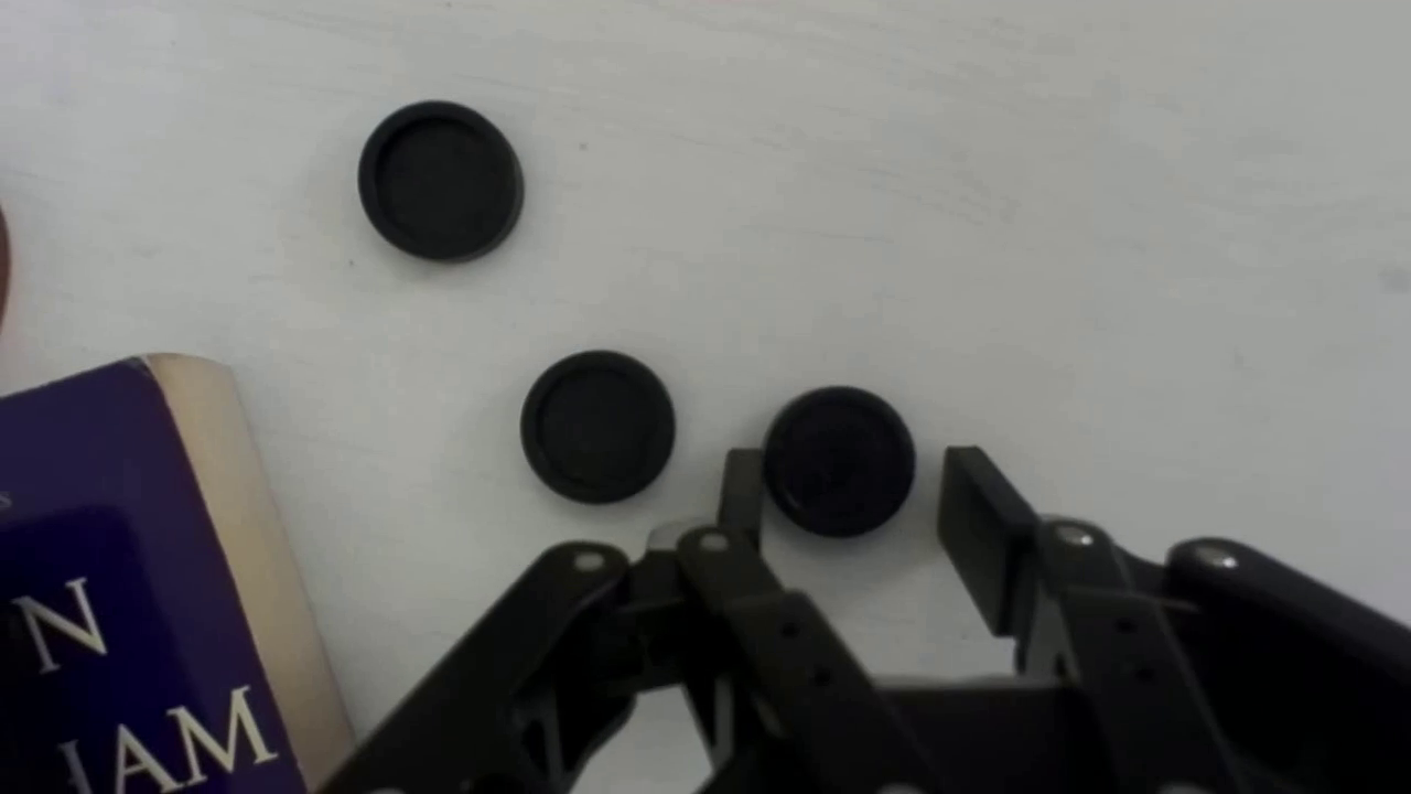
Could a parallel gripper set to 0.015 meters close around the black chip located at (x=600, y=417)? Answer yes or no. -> No
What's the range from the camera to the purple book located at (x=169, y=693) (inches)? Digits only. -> 5.6
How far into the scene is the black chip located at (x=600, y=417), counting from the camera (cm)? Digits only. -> 16.8
